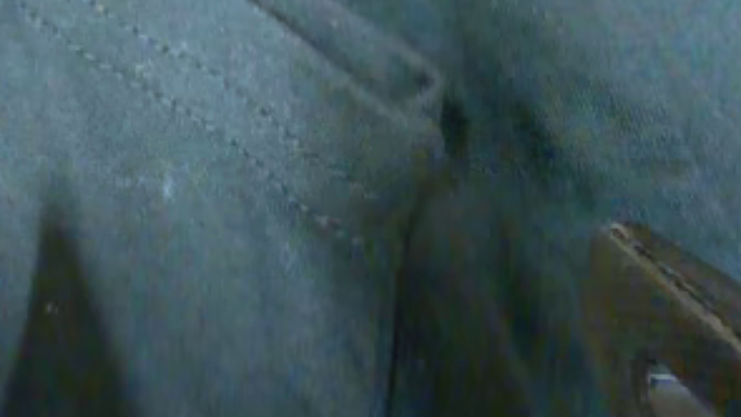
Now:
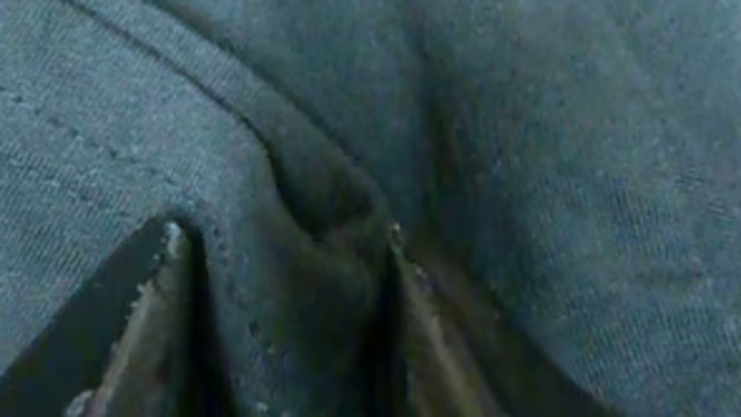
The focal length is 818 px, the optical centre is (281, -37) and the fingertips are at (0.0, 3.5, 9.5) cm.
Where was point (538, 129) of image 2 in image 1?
[542, 41]
